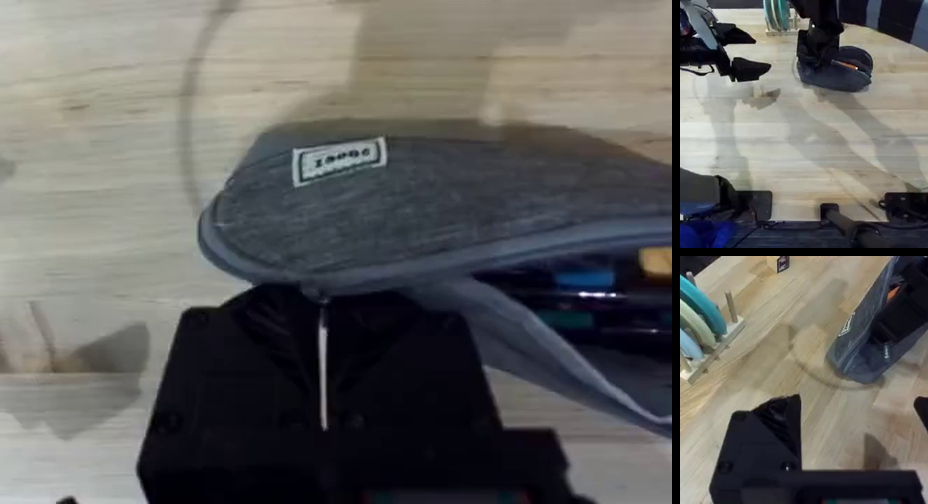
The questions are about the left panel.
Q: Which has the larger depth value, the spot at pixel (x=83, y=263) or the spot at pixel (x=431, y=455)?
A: the spot at pixel (x=83, y=263)
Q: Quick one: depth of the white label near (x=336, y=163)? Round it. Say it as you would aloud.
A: twenty-one centimetres
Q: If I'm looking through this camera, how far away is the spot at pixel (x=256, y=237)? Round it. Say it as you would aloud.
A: twenty centimetres
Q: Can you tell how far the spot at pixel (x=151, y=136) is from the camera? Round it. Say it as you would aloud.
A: twenty-four centimetres
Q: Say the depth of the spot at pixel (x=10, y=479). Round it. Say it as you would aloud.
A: thirty-two centimetres
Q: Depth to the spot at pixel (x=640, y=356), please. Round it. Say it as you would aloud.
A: twenty-three centimetres
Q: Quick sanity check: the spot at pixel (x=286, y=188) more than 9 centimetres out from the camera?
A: yes
